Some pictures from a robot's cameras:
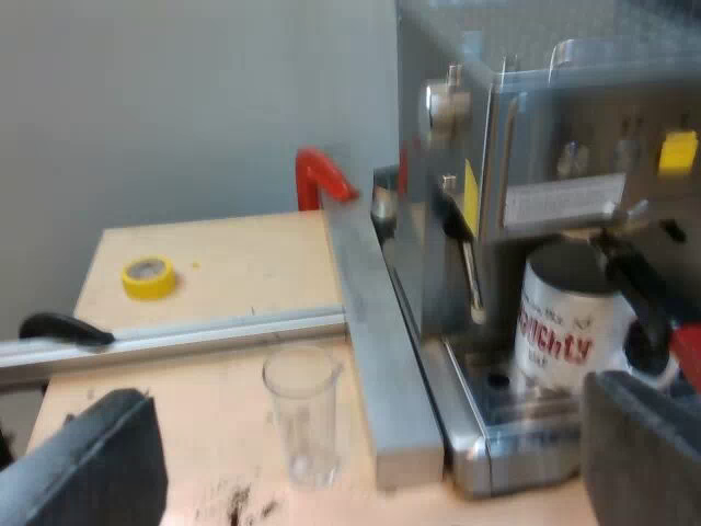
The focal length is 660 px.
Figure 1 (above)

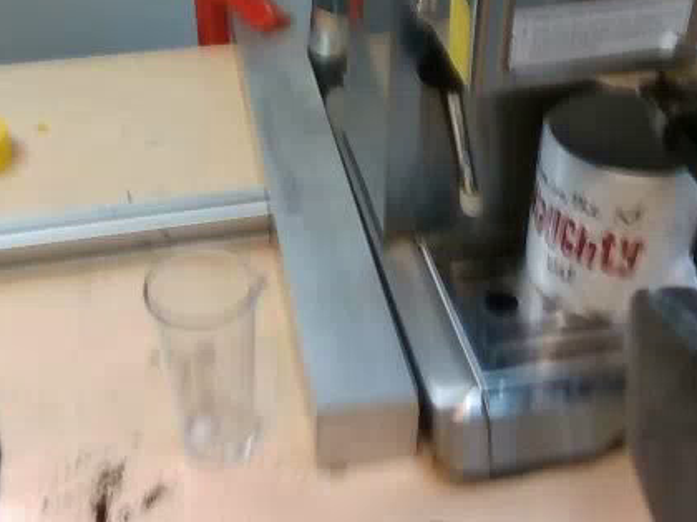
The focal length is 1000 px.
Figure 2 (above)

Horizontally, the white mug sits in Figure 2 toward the right.
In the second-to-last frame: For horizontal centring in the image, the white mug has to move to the left.
